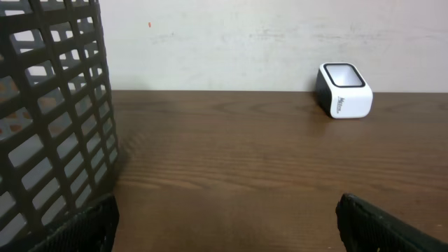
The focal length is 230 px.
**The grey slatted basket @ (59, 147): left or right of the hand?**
left

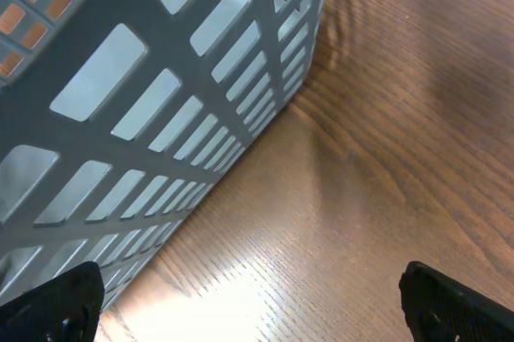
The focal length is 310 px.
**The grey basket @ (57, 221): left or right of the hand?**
left

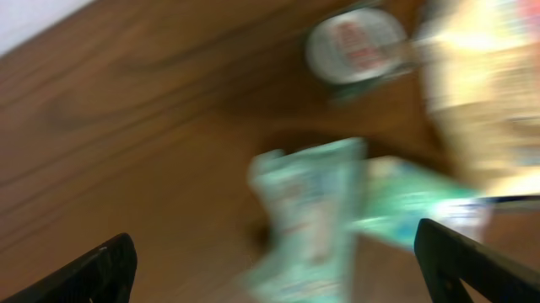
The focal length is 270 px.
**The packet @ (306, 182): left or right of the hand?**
right

